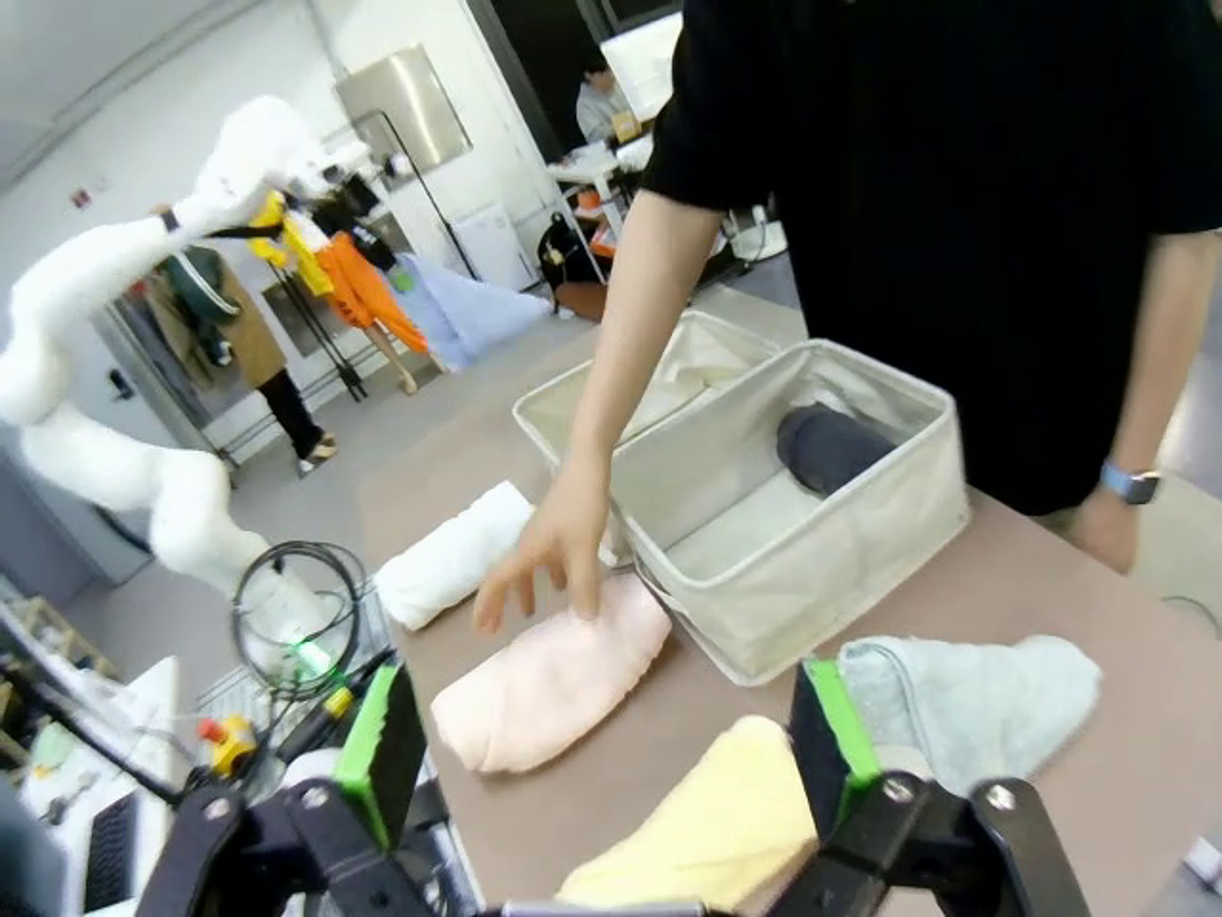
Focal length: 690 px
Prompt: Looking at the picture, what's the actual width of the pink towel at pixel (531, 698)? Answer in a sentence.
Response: A gripper closing on the pink towel at pixel (531, 698) needs an opening of about 10.4 centimetres.

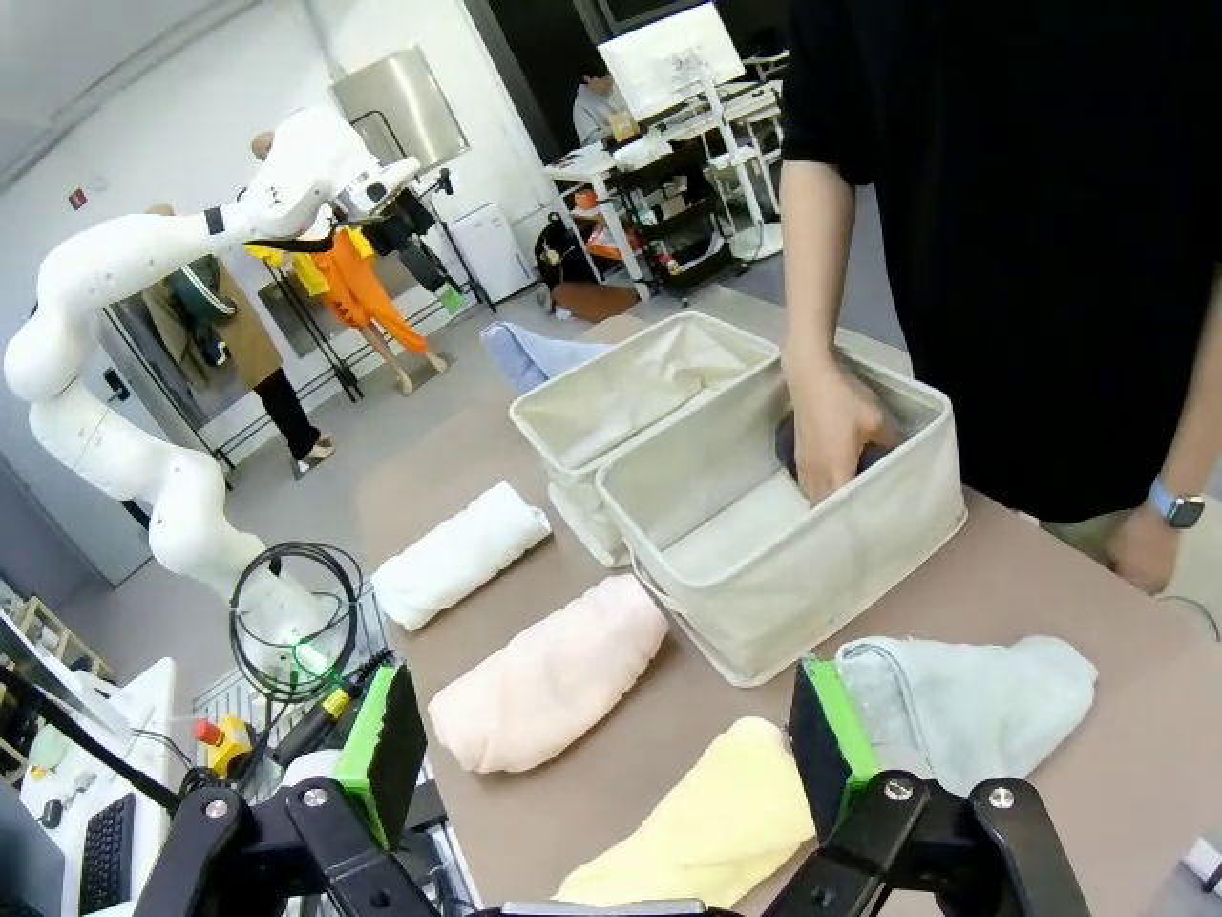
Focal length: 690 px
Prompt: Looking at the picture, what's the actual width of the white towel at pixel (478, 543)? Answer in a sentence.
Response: A gripper closing on the white towel at pixel (478, 543) needs an opening of about 8.8 centimetres.

